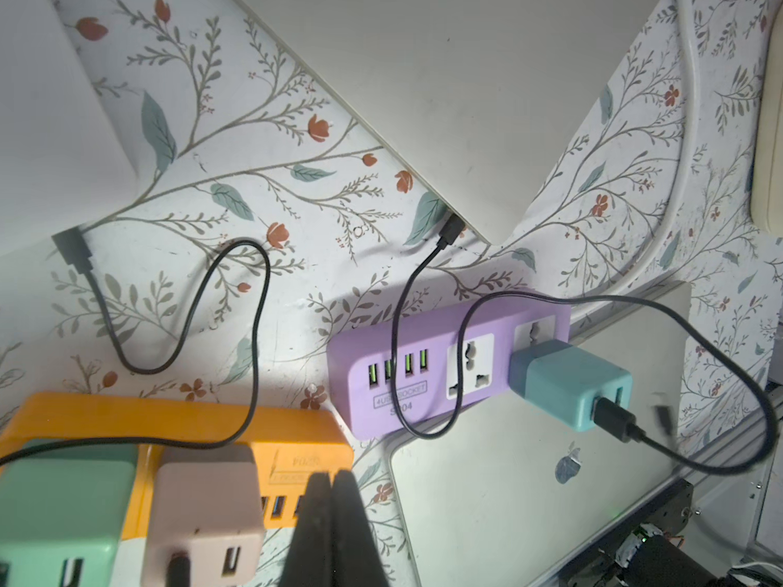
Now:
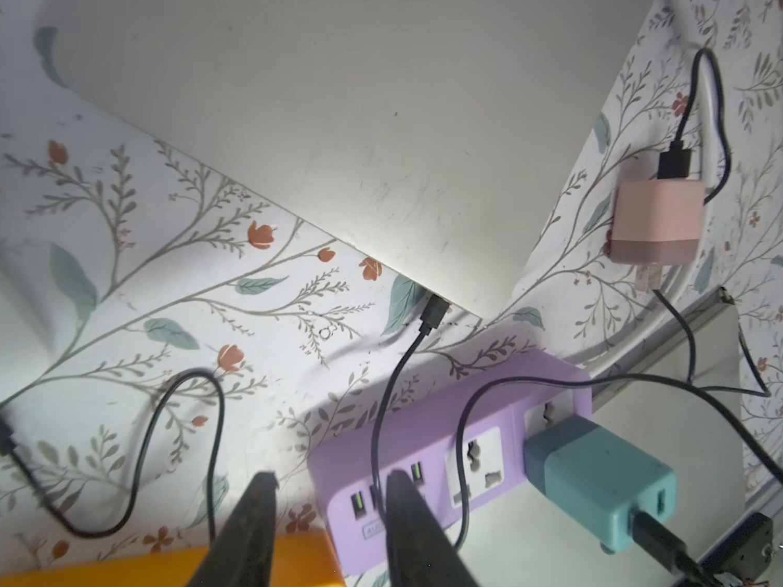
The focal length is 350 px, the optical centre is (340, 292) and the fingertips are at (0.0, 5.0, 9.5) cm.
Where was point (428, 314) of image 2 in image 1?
[446, 230]
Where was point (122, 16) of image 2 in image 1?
out of view
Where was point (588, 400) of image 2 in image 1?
[566, 329]
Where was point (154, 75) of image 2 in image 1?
out of view
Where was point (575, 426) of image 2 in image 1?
[554, 345]
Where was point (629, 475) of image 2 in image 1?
[597, 373]
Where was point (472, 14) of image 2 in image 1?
out of view
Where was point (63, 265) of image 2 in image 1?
[152, 116]
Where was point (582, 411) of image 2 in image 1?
[561, 337]
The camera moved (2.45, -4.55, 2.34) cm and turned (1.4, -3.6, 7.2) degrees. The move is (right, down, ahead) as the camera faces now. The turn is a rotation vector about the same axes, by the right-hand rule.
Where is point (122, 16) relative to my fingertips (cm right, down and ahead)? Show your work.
Match in image 1: out of view, so can't triangulate
Depth by eye ≈ 10.7 cm
Right of the camera ≈ -6.7 cm
Down from the camera ≈ -7.9 cm
Offset = (right, down, depth) - fingertips = (-6.7, -7.9, 10.7) - (0.0, 5.0, 9.5) = (-6.7, -12.9, 1.2) cm
Between the fingers? no
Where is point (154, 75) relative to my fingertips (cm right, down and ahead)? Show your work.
Match in image 1: out of view, so can't triangulate
Depth by eye ≈ 11.2 cm
Right of the camera ≈ -5.9 cm
Down from the camera ≈ -6.5 cm
Offset = (right, down, depth) - fingertips = (-5.9, -6.5, 11.2) - (0.0, 5.0, 9.5) = (-5.9, -11.5, 1.7) cm
Between the fingers? no
